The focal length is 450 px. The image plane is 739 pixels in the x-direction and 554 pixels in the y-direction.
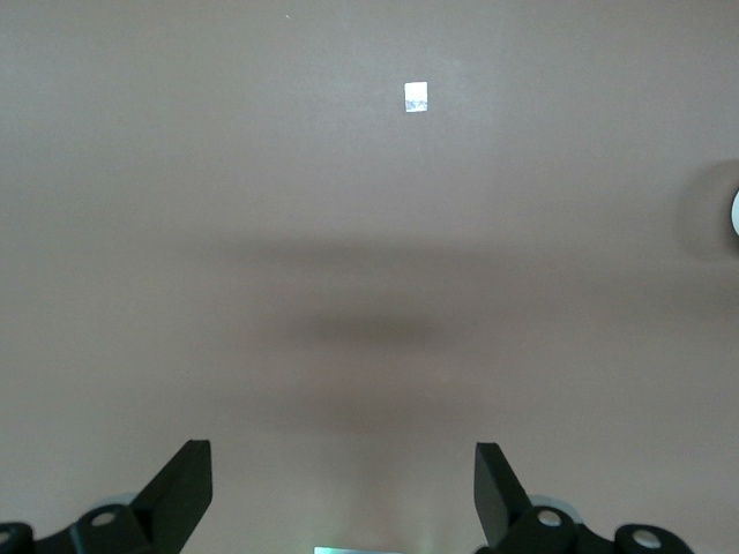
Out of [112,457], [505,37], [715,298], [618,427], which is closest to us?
[505,37]

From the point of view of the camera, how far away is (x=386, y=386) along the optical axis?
0.589 metres

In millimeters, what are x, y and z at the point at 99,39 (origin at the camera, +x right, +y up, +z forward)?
(-297, 264, 482)

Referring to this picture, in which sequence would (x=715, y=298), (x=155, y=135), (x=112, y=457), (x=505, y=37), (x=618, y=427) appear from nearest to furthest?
1. (x=505, y=37)
2. (x=155, y=135)
3. (x=715, y=298)
4. (x=618, y=427)
5. (x=112, y=457)

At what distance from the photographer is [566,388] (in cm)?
58.2

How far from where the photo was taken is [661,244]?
1.735 ft

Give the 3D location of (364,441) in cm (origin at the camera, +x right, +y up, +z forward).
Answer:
(-1.2, -21.9, 61.4)

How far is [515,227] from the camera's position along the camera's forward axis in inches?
20.78

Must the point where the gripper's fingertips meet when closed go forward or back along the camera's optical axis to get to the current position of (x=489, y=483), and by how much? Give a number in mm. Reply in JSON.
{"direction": "back", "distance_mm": 34}

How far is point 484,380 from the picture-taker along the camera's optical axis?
1.912ft

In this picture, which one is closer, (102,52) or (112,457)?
(102,52)

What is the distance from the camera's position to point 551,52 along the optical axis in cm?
47.4

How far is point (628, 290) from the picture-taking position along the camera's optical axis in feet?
1.789

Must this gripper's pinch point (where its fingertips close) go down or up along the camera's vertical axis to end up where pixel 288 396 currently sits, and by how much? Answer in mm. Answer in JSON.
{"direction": "down", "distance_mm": 91}

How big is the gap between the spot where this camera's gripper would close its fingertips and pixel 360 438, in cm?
47.3

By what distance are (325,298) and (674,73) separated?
18.21 inches

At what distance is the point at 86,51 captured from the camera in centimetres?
48.6

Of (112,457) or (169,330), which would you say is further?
(112,457)

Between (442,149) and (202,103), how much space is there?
10.80 inches

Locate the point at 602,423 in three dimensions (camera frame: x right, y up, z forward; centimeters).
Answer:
(30.6, -18.9, 59.4)

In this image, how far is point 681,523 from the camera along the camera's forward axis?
0.636m

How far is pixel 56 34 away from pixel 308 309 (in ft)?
1.346

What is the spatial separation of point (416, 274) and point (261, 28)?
0.322 meters

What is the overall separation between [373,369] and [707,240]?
432 mm

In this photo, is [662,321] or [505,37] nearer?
[505,37]

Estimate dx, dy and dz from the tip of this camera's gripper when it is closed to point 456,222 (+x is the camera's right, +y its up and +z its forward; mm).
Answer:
(109, 133, 364)

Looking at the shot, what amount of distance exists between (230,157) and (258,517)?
1.678ft
